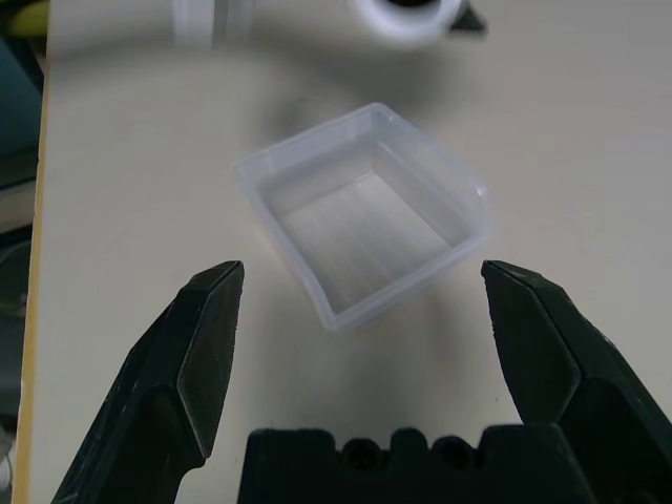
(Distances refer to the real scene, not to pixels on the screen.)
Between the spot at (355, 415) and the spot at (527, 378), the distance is 97 millimetres.
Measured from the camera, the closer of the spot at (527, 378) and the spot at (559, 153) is the spot at (527, 378).
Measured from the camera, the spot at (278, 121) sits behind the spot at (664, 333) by 114 millimetres.
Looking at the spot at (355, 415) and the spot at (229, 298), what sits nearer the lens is the spot at (229, 298).
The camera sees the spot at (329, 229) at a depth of 242 millimetres.
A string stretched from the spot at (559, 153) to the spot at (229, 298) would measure 250 millimetres.
